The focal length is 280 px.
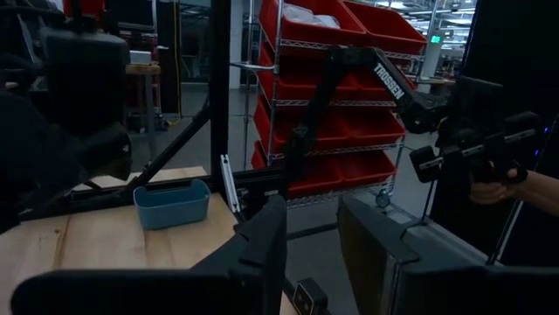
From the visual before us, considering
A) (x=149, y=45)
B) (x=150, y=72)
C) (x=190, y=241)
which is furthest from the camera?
(x=149, y=45)

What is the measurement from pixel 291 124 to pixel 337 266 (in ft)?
2.981

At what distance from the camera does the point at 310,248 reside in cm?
183.4

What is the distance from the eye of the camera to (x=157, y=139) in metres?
3.383

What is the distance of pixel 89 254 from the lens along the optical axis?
0.504 m

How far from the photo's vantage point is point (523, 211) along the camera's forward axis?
5.339 ft

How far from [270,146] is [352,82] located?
66.5 centimetres

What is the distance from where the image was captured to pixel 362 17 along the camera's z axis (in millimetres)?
1838

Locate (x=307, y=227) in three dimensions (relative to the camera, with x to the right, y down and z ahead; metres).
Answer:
(0.186, 0.490, 2.039)

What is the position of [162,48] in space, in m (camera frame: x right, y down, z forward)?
(-1.557, -1.463, 3.694)

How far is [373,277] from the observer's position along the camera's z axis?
72mm

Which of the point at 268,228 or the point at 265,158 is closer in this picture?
the point at 268,228

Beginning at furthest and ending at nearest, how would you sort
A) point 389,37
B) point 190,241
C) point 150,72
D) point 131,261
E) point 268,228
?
point 150,72 → point 389,37 → point 190,241 → point 131,261 → point 268,228

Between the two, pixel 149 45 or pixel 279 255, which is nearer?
pixel 279 255

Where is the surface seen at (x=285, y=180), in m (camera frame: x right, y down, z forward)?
(0.012, 0.062, 0.855)

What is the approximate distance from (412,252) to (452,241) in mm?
2417

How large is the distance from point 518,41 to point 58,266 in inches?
76.69

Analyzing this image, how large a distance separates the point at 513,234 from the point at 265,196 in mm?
1718

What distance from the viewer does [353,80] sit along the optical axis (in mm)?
1804

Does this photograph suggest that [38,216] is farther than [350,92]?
No

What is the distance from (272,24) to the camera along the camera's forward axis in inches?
61.12

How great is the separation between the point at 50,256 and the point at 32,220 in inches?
5.67

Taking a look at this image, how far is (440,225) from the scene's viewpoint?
7.107ft
